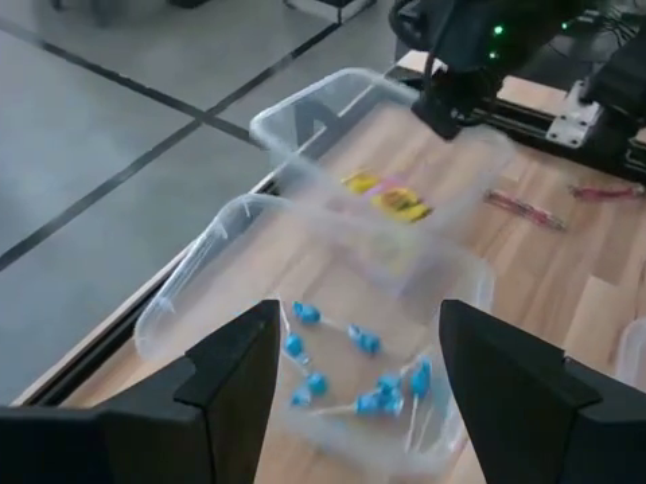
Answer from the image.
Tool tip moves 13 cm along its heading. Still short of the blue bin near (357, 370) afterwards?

yep

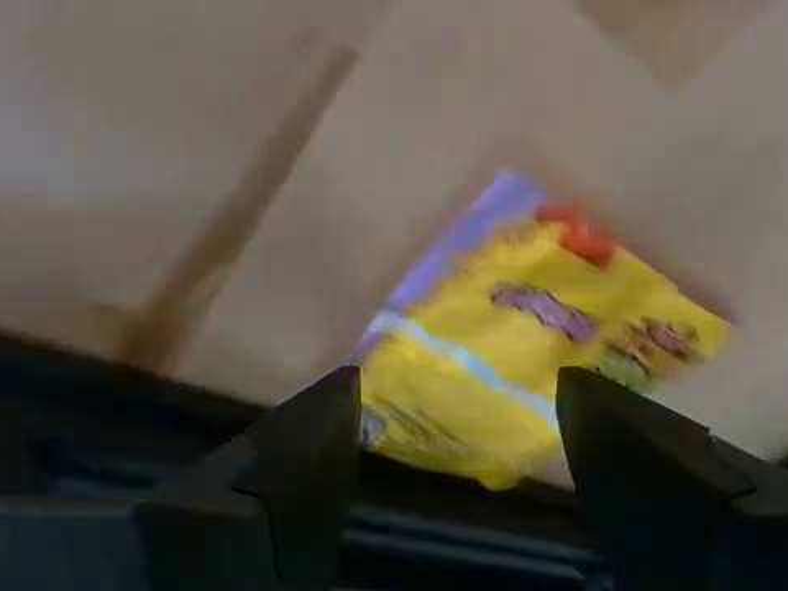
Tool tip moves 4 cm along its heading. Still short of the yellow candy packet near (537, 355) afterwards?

nope

